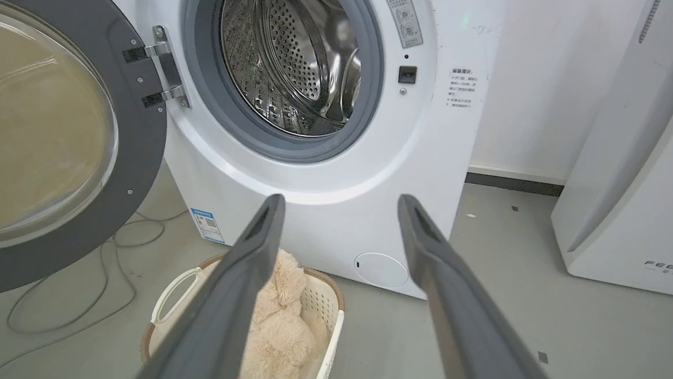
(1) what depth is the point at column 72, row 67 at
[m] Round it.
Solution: 0.37 m
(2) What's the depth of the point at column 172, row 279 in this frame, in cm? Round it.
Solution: 71 cm
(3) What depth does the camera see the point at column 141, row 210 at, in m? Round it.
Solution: 0.95 m
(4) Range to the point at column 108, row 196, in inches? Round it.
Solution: 18 in
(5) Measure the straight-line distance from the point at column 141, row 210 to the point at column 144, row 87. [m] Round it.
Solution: 0.65 m
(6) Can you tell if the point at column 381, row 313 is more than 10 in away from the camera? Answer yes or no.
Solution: yes
